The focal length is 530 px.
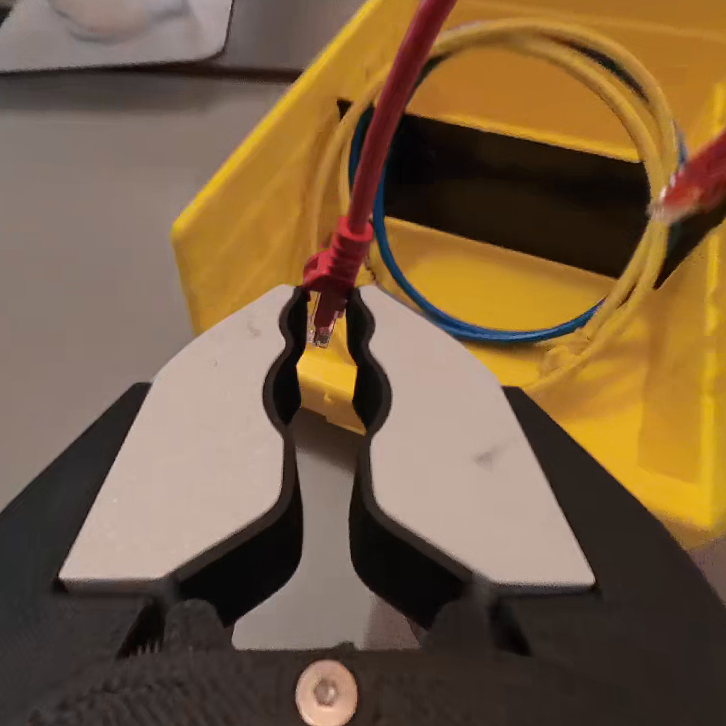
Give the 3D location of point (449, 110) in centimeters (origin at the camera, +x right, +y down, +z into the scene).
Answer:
(6.4, -19.5, 39.4)

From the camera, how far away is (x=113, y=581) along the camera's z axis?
0.208ft

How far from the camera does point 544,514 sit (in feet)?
0.248

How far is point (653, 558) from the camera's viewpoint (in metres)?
0.071

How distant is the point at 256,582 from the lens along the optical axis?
7.3cm

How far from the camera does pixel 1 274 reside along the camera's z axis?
309 mm

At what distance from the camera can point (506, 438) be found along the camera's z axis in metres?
0.086

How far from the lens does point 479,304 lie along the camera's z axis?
0.297 meters

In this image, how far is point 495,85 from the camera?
0.369 meters

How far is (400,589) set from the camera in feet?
0.247

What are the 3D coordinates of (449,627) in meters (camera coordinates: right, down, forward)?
(0.009, 0.029, 0.062)

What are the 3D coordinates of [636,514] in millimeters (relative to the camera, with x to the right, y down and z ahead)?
(37, 20, 76)
